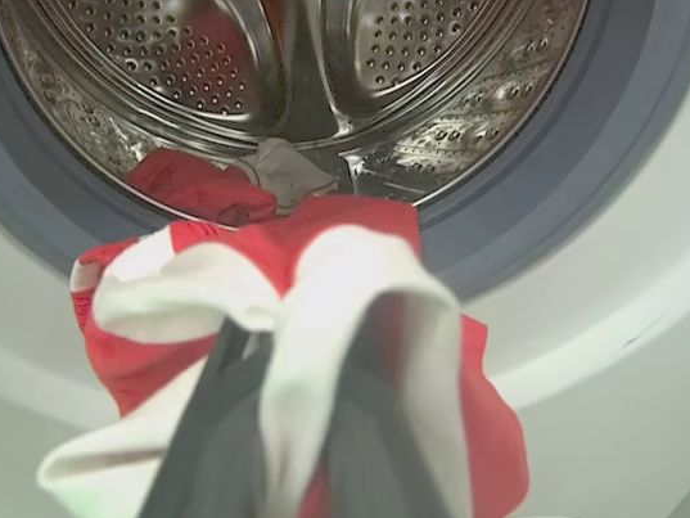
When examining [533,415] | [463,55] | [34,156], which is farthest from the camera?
[463,55]

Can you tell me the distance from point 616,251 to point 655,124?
0.251ft

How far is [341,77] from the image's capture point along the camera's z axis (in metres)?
0.677

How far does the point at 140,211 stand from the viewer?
15.15 inches

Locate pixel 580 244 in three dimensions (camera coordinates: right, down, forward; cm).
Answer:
(12.4, -0.7, 34.3)

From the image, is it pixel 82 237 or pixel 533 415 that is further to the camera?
pixel 533 415

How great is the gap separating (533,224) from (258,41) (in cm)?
41.2

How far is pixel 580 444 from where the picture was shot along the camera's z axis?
424 millimetres

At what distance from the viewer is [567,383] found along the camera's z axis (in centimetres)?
38.2

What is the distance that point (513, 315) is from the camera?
1.217ft

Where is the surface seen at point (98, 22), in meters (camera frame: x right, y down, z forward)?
(-0.245, -0.234, 0.607)

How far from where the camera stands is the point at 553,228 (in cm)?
33.0

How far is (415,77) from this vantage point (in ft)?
2.268

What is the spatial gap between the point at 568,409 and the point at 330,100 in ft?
1.387

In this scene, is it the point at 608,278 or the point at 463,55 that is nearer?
the point at 608,278

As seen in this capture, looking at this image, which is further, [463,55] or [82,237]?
[463,55]

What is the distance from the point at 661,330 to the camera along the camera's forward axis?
36.0 cm

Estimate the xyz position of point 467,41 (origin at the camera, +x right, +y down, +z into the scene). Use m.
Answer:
(0.127, -0.228, 0.667)

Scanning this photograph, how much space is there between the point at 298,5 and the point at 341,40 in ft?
0.189

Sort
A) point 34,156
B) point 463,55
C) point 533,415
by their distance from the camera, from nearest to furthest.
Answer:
point 34,156
point 533,415
point 463,55

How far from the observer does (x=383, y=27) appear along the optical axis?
654 mm

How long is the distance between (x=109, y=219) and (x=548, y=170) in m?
0.236

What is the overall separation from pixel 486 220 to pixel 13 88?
0.261 m
